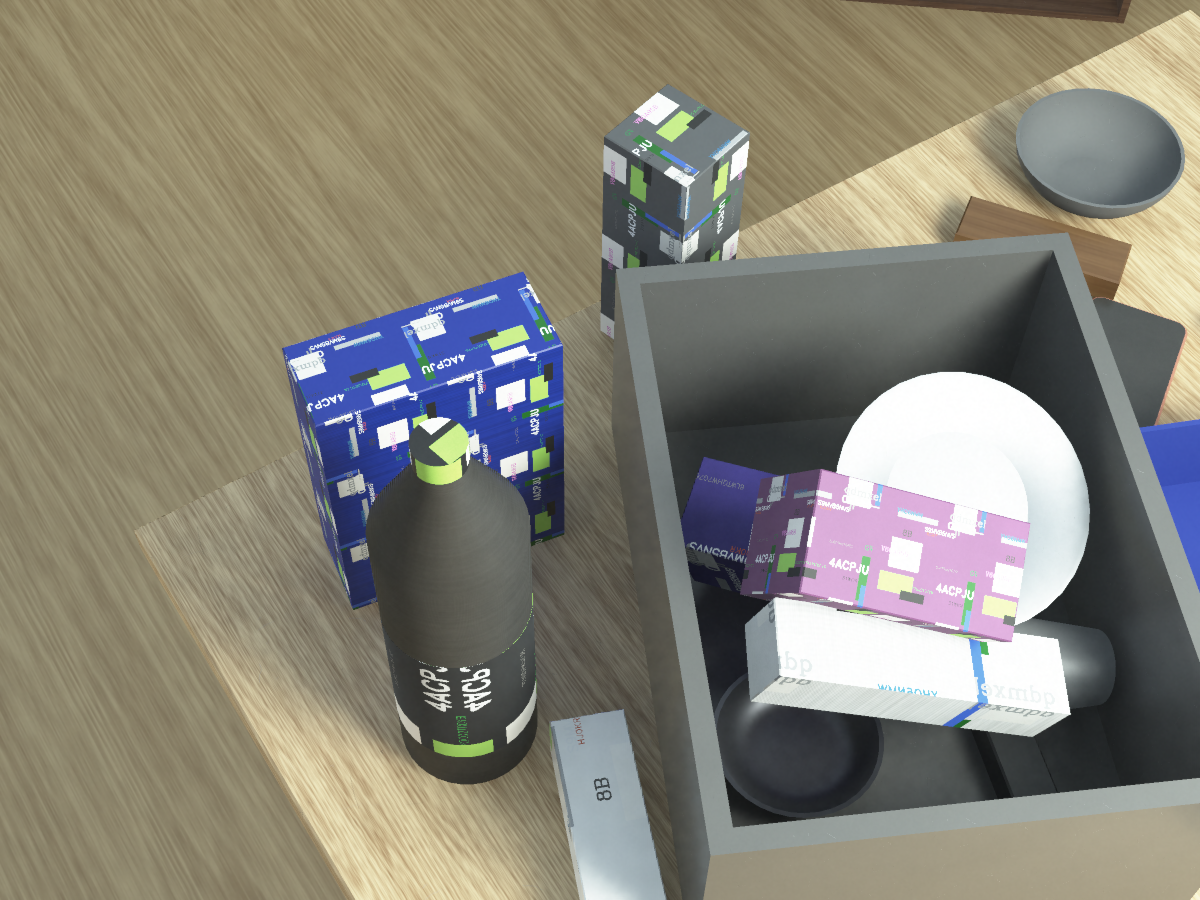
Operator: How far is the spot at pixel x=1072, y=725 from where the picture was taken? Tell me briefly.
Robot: Maybe 111.9 cm.
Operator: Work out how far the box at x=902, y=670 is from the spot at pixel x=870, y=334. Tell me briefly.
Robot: Straight line: 29.9 cm.
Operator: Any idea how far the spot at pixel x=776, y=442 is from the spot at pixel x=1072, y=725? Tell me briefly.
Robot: They're about 28.5 cm apart.
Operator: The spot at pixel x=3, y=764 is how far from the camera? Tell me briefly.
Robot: Somewhere near 204.1 cm.
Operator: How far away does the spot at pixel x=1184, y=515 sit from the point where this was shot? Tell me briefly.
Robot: It's 121.3 cm away.
